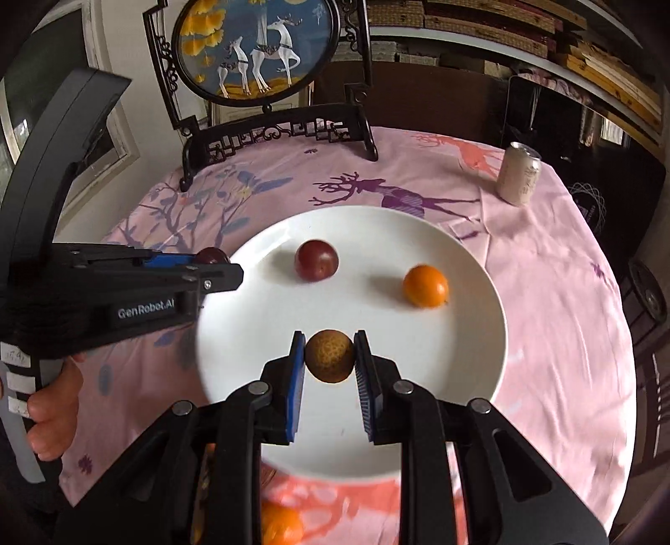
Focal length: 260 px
The distance from the camera to the spot at pixel (498, 216) comes out to 300 millimeters.
The z-distance from the camera to the spot at pixel (398, 284) is 239 millimeters.
Going straight from the spot at pixel (398, 284) to the spot at pixel (538, 273) covers 177 millimeters.
